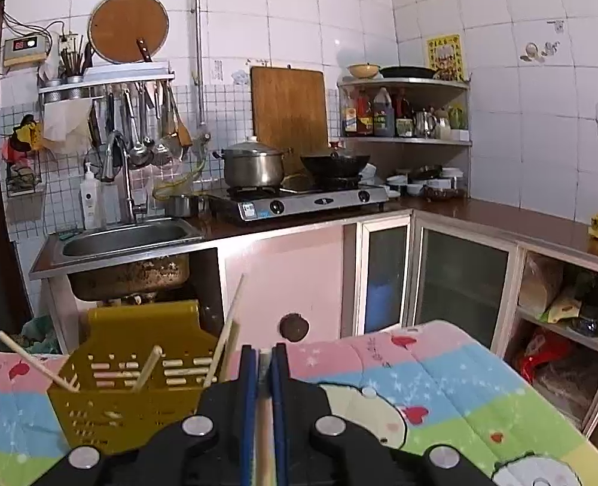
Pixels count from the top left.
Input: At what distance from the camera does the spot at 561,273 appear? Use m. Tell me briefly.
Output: Around 1.27 m.
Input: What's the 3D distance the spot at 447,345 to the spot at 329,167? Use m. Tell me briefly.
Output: They're about 1.18 m apart.
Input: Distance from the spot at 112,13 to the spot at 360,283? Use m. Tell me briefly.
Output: Straight line: 1.65 m.
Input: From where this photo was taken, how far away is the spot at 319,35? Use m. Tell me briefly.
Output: About 1.87 m.
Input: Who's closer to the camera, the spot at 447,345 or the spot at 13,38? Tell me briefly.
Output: The nearer one is the spot at 447,345.
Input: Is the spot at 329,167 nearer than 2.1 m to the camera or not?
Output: Yep
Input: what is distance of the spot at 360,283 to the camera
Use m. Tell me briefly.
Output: The depth is 1.57 m.
